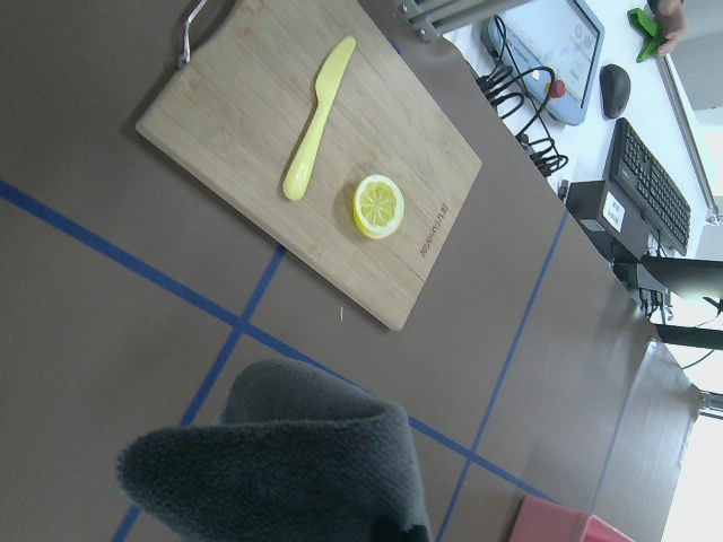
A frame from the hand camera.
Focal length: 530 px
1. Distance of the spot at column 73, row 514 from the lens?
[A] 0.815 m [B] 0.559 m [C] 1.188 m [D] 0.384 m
D
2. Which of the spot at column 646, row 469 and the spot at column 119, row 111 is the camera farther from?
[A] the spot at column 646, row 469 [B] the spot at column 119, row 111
A
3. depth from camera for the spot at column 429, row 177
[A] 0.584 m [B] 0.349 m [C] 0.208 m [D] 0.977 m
A
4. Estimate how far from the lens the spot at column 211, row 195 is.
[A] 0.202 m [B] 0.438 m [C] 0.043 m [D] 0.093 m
B
